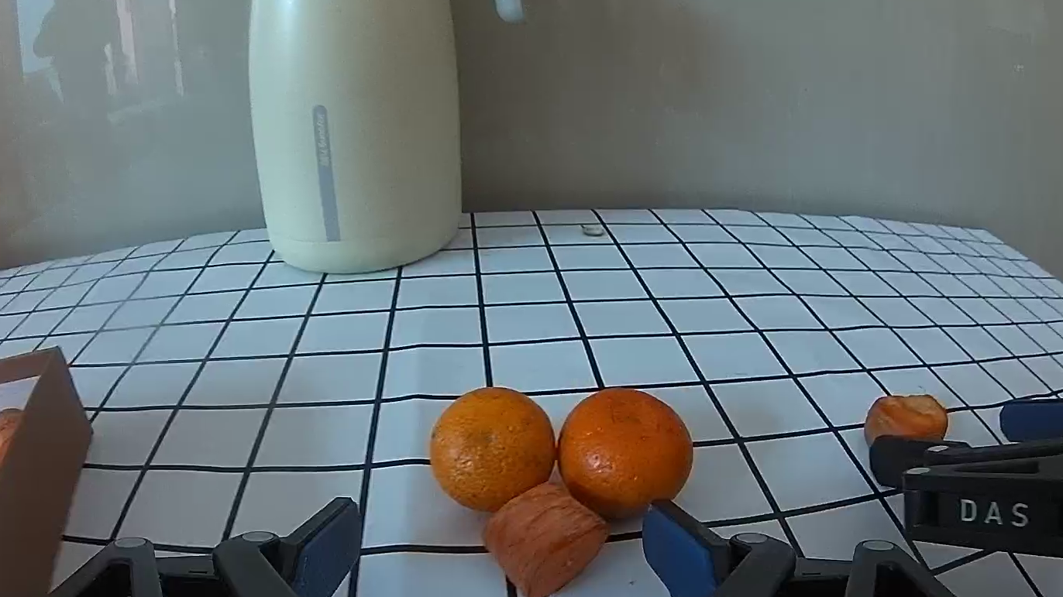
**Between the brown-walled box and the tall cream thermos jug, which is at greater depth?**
That's the tall cream thermos jug.

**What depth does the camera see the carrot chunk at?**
Roughly 14.9 cm from the viewpoint.

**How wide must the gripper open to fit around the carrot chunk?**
2.8 cm wide.

